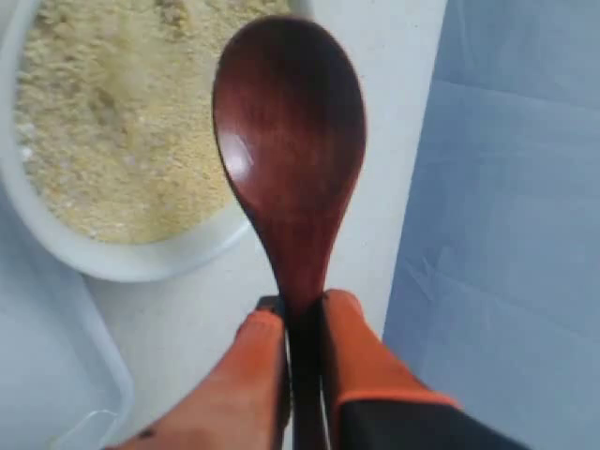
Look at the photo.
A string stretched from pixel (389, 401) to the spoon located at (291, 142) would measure 0.060 metres.
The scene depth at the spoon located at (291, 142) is 0.108 metres.
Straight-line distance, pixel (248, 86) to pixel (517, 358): 0.600 metres.
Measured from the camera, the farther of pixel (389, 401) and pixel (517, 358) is pixel (517, 358).
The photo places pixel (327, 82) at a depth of 0.108 metres.
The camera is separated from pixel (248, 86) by 0.105 metres.
